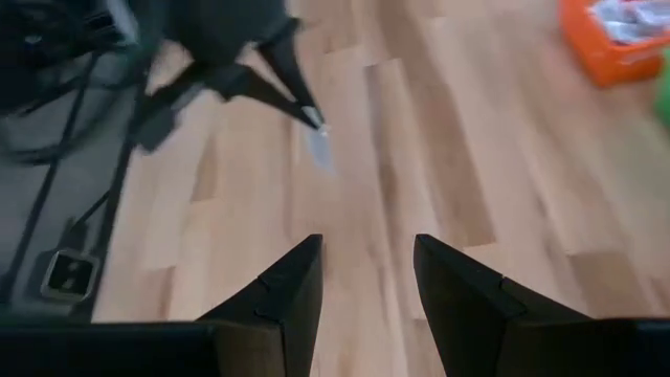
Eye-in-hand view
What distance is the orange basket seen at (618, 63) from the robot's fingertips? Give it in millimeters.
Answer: 294 mm
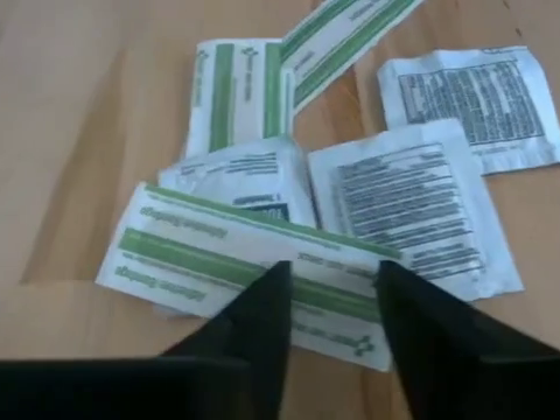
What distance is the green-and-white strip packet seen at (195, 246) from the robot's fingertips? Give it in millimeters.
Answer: 48 mm
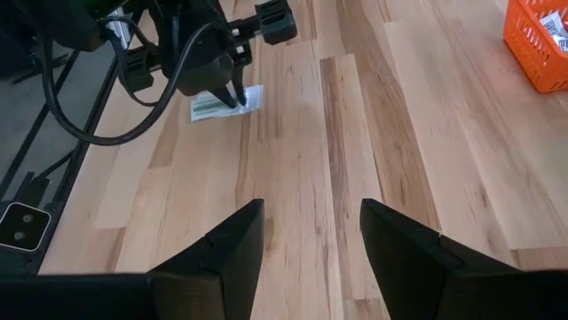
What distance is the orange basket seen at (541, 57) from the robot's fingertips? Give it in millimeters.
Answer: 288 mm
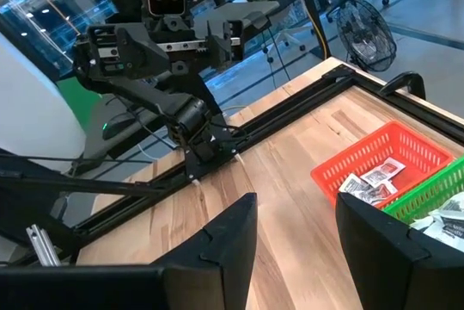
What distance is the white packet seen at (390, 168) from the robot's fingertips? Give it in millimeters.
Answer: 351 mm
